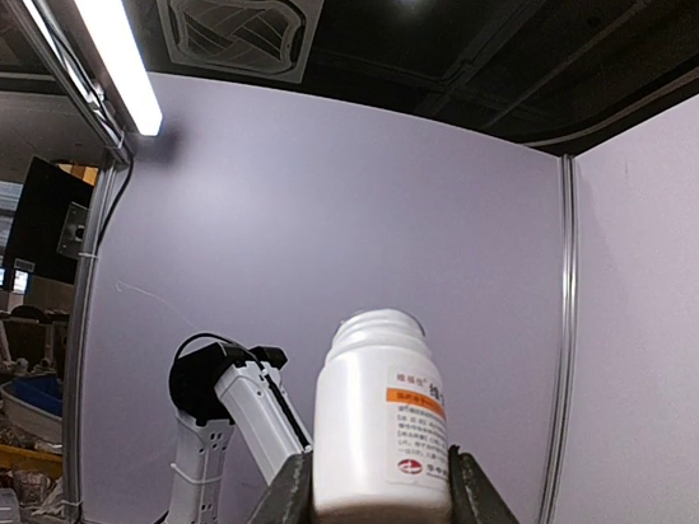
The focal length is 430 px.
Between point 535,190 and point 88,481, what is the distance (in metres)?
1.147

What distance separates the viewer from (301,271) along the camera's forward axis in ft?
2.613

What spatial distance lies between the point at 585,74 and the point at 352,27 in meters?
1.843

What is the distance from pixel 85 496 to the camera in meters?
0.644

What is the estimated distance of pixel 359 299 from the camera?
81.6 cm

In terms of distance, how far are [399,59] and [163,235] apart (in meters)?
2.740

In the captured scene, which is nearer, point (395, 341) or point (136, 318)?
point (395, 341)

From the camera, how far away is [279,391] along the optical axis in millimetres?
452

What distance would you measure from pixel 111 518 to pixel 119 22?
835 millimetres

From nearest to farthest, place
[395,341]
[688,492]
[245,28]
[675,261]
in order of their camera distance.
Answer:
[395,341] < [688,492] < [675,261] < [245,28]

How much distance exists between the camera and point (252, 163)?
0.801 metres

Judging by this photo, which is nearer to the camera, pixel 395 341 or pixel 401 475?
pixel 401 475

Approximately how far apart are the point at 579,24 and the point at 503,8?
24.19 inches

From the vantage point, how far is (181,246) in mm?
754

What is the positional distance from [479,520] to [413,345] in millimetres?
48

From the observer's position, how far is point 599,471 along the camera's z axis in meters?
0.730

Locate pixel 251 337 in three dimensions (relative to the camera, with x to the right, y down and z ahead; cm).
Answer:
(-17.7, 13.7, 76.2)

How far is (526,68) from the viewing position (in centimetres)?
291.1

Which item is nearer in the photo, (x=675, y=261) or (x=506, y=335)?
(x=675, y=261)

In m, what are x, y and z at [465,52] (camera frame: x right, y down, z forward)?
(0.825, -1.508, 2.786)

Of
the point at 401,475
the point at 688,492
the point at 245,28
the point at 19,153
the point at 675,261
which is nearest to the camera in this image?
the point at 401,475

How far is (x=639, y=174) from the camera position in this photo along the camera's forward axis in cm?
74.6

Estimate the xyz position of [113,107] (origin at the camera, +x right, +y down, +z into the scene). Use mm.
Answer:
(-371, -236, 578)
